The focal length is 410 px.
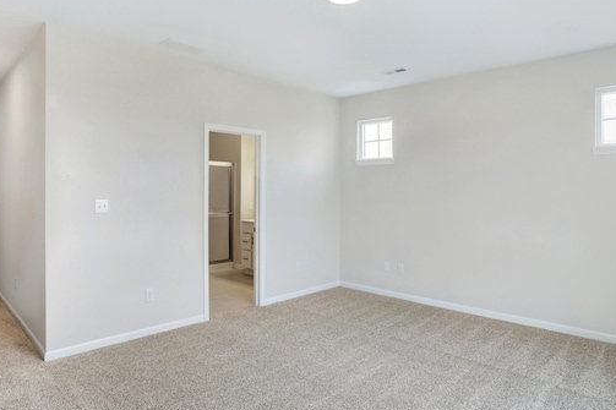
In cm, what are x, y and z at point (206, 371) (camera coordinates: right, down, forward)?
(-76, 123, 304)

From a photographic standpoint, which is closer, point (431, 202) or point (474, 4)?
point (474, 4)

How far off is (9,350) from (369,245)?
3942 mm

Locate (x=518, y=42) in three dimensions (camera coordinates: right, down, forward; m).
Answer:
(1.80, -1.40, 3.47)

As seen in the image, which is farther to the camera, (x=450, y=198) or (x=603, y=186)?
(x=450, y=198)

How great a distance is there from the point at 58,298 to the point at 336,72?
3389 millimetres

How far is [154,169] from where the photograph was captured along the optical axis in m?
3.71

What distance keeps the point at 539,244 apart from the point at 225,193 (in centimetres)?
479

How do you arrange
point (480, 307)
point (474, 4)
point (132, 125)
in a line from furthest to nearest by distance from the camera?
point (480, 307) > point (132, 125) > point (474, 4)

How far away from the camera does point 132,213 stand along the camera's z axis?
3.58m

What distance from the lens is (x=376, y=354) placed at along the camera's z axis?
3410 millimetres

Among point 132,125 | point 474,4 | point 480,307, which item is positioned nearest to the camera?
point 474,4

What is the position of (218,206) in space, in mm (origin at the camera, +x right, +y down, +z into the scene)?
(-1559, 15, 7016)

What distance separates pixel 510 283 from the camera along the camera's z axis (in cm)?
425

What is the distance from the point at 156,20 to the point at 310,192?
288 cm

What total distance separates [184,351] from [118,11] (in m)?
2.69

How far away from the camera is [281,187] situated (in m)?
4.92

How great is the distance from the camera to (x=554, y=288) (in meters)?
3.99

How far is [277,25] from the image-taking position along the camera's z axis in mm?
3077

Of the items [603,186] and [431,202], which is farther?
[431,202]

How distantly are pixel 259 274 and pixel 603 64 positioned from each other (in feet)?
13.0

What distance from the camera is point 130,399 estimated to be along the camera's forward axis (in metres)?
2.62

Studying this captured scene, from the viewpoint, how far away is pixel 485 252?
4.40 m
